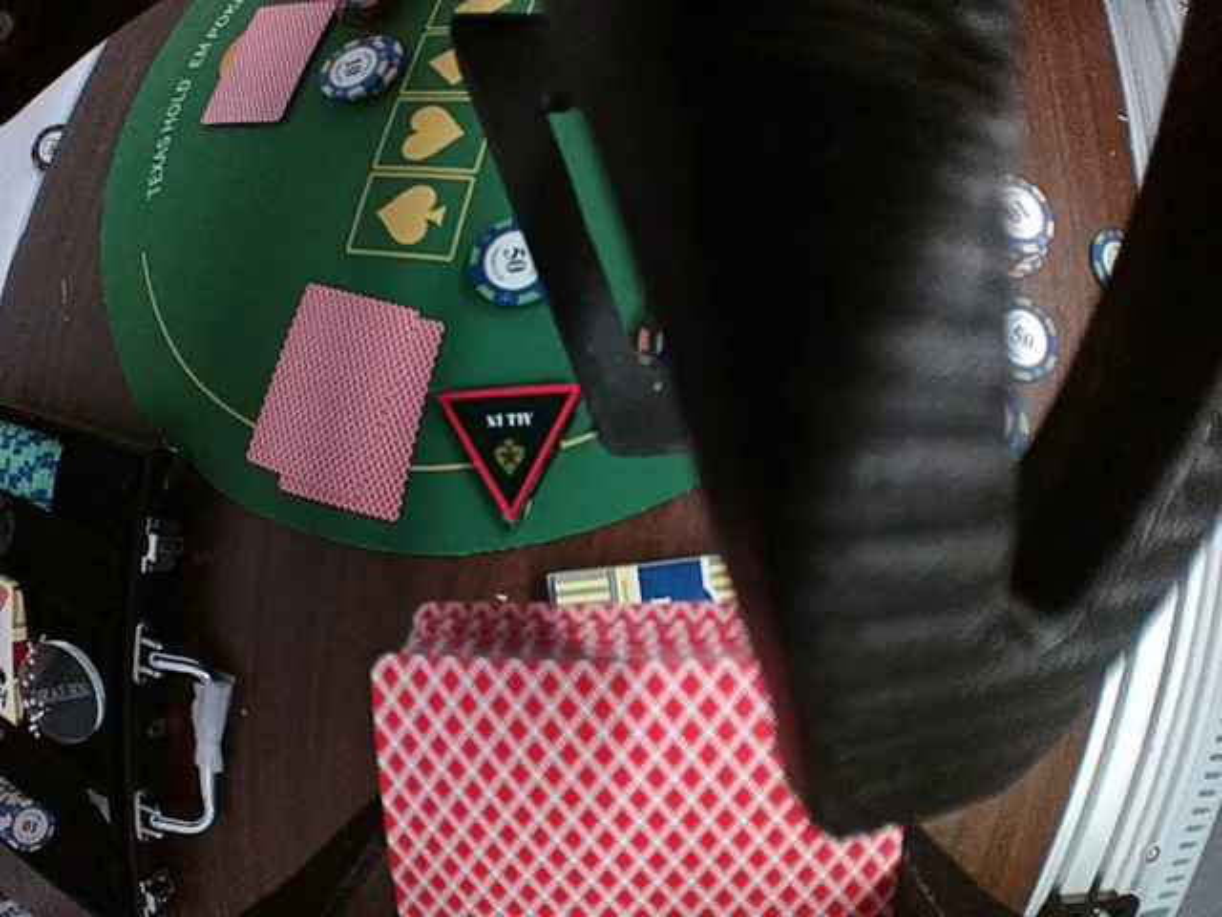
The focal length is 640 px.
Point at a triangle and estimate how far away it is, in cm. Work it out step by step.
Pixel: (510, 428)
Edge pixels: (509, 389), (521, 516)
Span in pixels = √((521 - 509)² + (516 - 389)²) = 128 px
Actual span ≈ 5.1 cm
Depth = focal length · actual span / span in pixels = 640 · 5.1 / 128 = 25.5 cm
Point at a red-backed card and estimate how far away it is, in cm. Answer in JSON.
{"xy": [256, 86], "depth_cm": 27.7}
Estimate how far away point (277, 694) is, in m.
0.265
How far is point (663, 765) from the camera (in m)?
0.066
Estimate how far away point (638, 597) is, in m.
0.238
